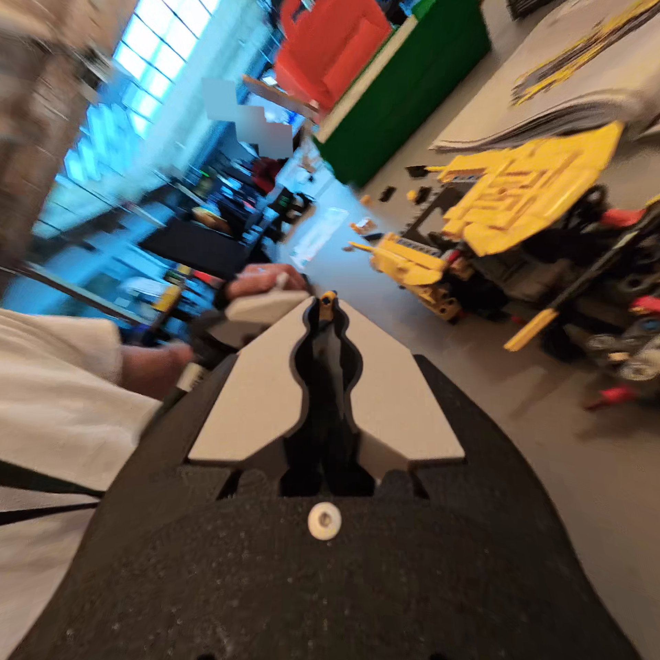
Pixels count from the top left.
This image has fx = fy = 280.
| camera-to-spot at (28, 97) distance (inches) | 134.1 |
| the spot at (595, 121) camera range (inches) | 7.3 |
| farther one between the spot at (405, 370) and the spot at (561, 104) | spot at (561, 104) |
